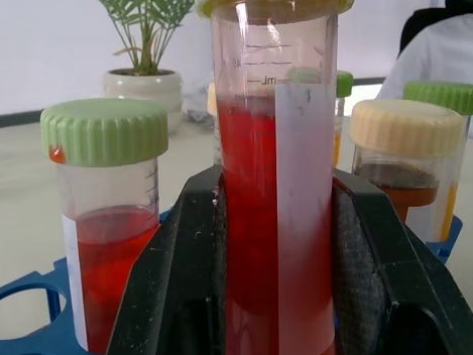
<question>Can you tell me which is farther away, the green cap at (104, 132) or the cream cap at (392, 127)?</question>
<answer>The cream cap</answer>
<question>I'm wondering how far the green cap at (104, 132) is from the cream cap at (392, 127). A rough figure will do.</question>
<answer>Approximately 4 in</answer>
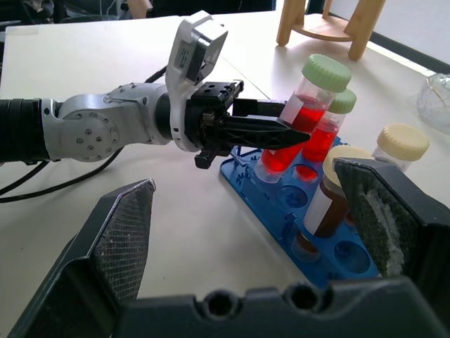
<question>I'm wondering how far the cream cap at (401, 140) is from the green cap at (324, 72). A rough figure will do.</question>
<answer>Approximately 3 in</answer>
